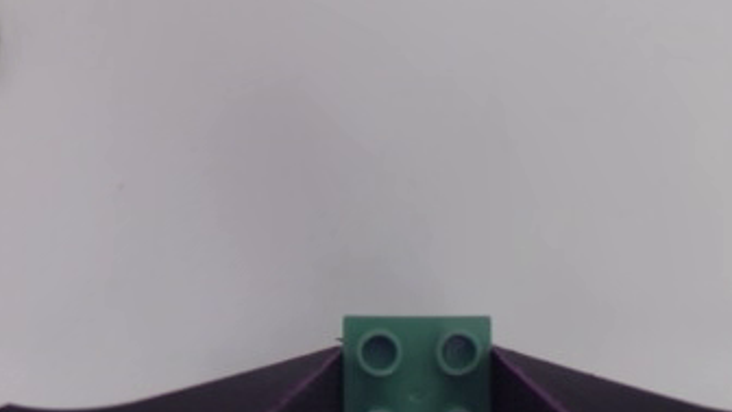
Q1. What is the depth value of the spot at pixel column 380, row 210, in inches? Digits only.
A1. 6.0

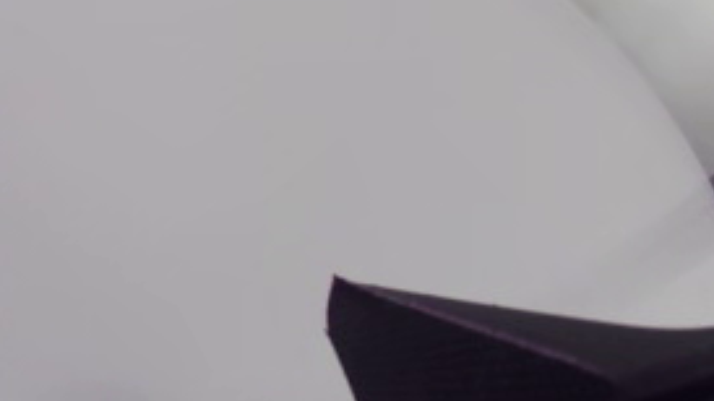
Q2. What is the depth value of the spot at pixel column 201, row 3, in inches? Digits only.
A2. 13.4

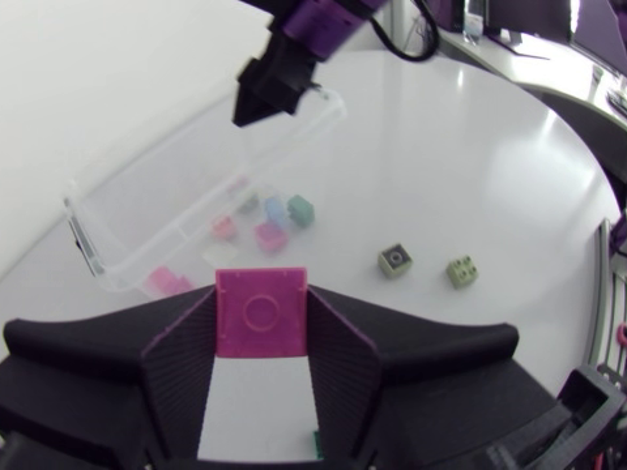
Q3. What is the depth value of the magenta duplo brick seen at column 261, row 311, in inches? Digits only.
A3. 3.8

